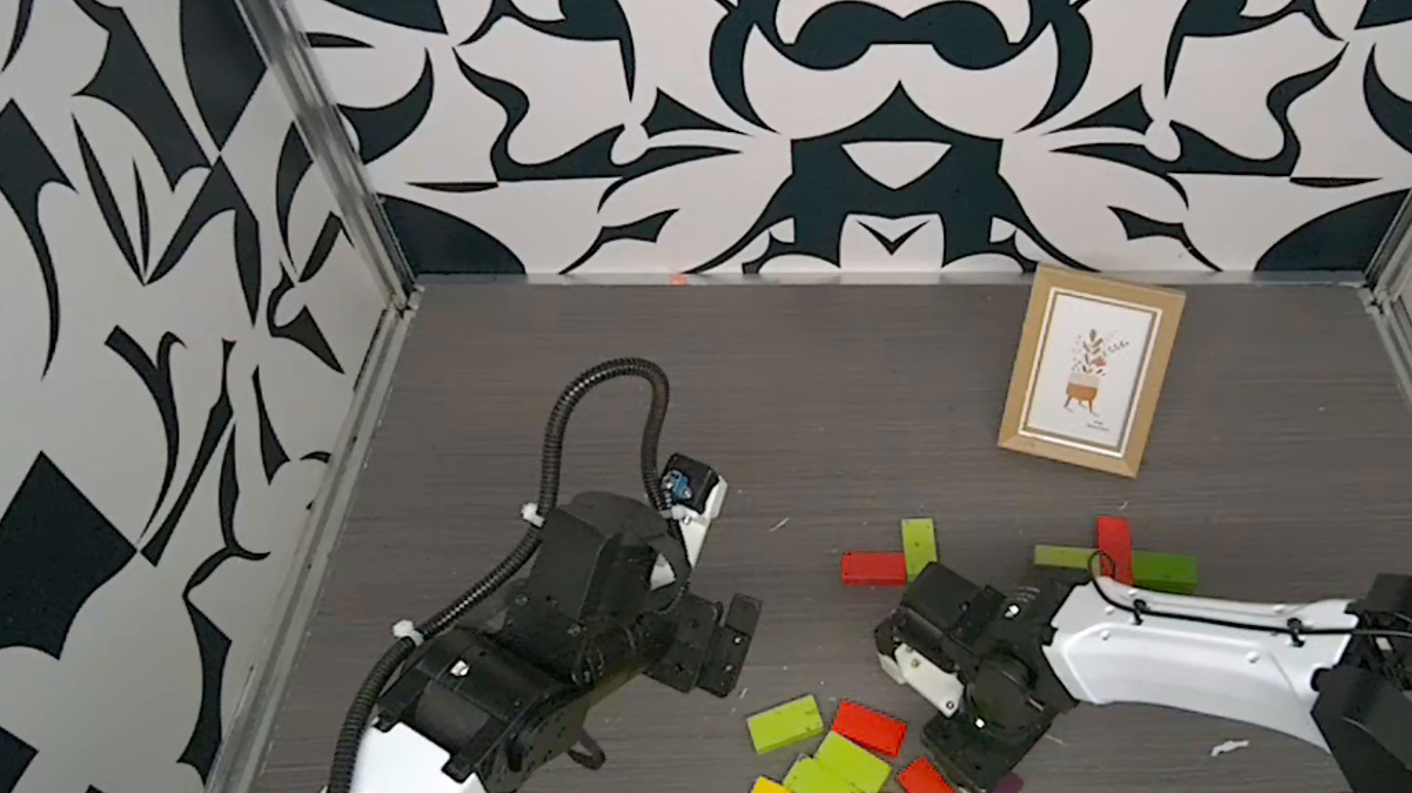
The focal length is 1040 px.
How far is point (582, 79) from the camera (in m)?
1.065
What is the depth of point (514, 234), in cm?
122.5
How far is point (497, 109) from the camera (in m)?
1.089
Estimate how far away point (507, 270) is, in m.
1.247
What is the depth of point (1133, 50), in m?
1.052
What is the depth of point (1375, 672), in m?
0.518
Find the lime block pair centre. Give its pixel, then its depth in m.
(836, 778), 0.860 m
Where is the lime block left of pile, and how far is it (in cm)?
(790, 723), 89.1 cm
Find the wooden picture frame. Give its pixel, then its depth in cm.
(1090, 368), 103.5 cm
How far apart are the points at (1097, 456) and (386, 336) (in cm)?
83.6
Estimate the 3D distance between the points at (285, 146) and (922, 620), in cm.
80.2
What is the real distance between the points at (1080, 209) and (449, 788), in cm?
93.6
